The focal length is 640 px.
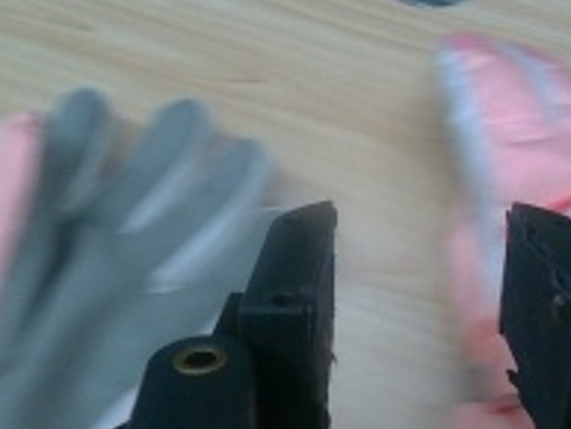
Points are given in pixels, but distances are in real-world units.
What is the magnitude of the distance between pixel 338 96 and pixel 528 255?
0.204 m

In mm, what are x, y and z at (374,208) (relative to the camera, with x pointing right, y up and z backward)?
(35, 2, -249)

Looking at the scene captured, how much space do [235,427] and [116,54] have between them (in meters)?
0.285

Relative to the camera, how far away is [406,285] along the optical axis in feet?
0.747

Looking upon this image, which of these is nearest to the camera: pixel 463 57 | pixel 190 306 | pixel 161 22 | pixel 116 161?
pixel 190 306

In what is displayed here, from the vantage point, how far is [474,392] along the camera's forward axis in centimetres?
19.9

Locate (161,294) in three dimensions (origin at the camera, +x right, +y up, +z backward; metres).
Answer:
(-0.038, -0.025, -0.207)

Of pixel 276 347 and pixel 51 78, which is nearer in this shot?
pixel 276 347

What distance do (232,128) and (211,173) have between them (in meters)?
0.053

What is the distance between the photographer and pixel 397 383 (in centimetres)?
20.7

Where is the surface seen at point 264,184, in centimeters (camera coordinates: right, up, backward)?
(-0.7, 1.0, -23.2)

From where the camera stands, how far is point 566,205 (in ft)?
0.598

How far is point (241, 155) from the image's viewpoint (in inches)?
9.29

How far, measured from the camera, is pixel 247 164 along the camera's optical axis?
0.233 metres

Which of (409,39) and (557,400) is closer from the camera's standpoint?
(557,400)

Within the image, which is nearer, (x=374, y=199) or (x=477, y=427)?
(x=477, y=427)

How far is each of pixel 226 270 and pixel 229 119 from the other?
0.096 metres

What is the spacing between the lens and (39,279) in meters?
0.201

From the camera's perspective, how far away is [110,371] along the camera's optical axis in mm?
191

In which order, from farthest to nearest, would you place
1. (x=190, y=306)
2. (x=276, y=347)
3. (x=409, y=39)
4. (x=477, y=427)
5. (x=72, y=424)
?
(x=409, y=39) > (x=190, y=306) > (x=72, y=424) > (x=477, y=427) > (x=276, y=347)

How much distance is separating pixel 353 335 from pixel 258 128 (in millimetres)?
106

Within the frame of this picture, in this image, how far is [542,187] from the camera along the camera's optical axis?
0.612 ft

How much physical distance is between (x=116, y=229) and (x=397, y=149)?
0.116 meters
